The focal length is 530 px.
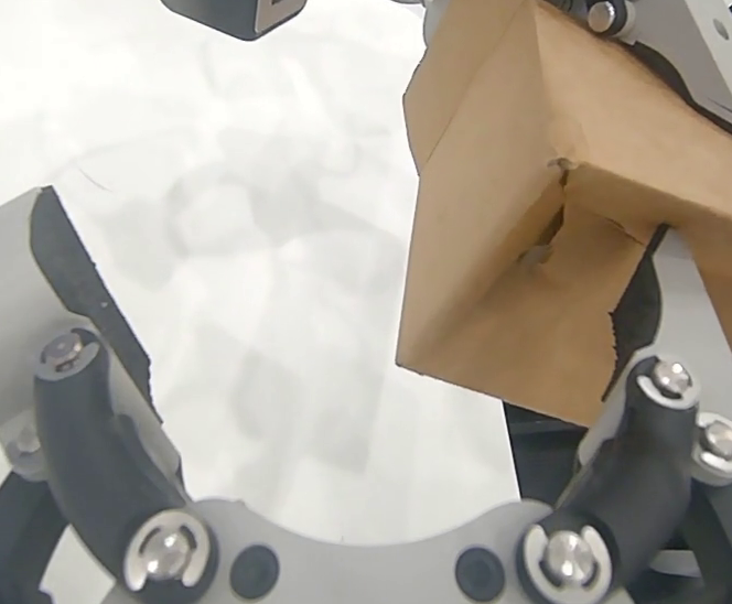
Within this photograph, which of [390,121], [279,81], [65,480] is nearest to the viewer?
[65,480]

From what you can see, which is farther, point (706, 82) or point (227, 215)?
point (227, 215)

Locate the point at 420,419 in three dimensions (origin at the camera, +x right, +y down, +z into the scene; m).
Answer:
(0.037, 0.077, 0.372)

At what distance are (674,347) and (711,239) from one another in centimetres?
3.1

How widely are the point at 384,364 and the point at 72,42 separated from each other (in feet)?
1.01

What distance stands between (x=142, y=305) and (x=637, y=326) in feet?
0.88

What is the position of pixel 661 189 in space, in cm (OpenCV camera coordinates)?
(5.7, -2.1, 9.7)

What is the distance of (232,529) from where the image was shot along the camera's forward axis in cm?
6.7

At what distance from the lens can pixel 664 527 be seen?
67 millimetres

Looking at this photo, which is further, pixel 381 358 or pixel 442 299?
pixel 381 358

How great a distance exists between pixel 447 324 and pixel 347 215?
0.28 meters

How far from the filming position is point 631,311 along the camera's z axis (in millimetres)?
102

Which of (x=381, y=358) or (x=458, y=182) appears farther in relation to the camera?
(x=381, y=358)

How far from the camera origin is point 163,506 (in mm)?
71

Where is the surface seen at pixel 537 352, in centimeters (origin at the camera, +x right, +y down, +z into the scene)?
(4.5, 1.3, 14.2)

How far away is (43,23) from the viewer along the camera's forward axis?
1.074 ft

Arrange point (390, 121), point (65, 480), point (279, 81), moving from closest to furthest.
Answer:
point (65, 480), point (279, 81), point (390, 121)

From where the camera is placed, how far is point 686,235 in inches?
4.13

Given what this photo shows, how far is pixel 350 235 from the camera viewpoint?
15.72 inches

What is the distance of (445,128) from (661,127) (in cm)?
6.5

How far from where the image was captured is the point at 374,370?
367 mm

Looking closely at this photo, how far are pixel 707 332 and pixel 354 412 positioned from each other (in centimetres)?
27.2

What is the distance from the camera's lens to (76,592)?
9.67 inches
